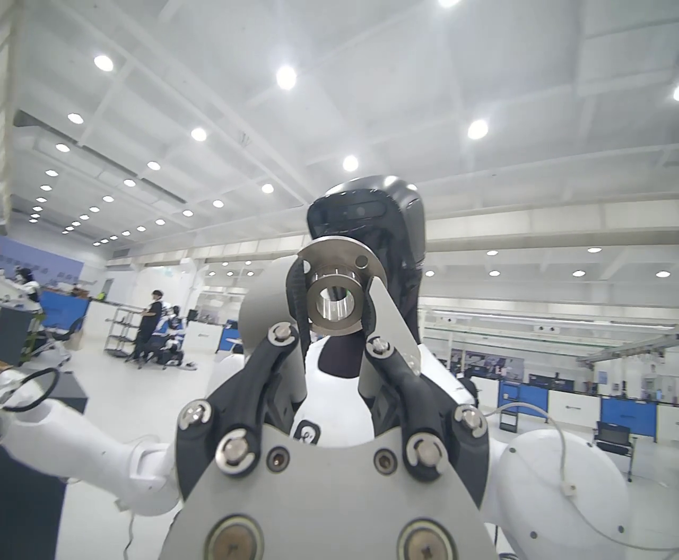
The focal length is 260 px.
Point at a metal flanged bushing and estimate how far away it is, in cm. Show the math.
Pixel: (342, 267)
Opposite edges: (337, 236), (353, 332)
Size in the image = sqrt((353 - 337)**2 + (332 - 236)**2) = 97 px
True size ~ 5.3 cm
Depth = focal length * true size / size in the image = 260 * 5.3 / 97 = 14.2 cm
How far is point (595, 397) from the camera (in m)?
5.69
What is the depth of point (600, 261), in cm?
559.4
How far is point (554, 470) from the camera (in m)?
0.23
